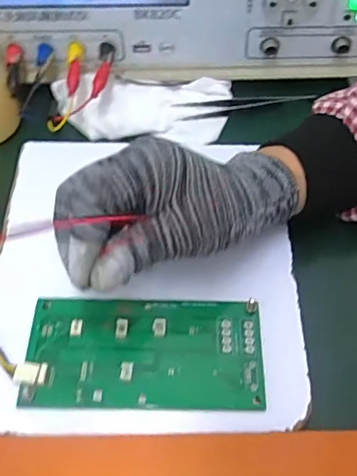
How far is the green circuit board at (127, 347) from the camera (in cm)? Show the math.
Edges: (24, 357), (263, 357)
True span across the view ≈ 13.7 cm
Span in the image = 263 - 24 = 239 px
Focal length ≈ 530 px
Distance from the camera = focal length * true span / span in the image = 530 * 13.7 / 239 = 30.4 cm
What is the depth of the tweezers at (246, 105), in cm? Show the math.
Edges: (173, 108), (317, 96)
True span across the view ≈ 12.2 cm
Span in the image = sqrt((317 - 173)^2 + (108 - 96)^2) = 144 px
Distance from the camera = focal length * true span / span in the image = 530 * 12.2 / 144 = 44.9 cm
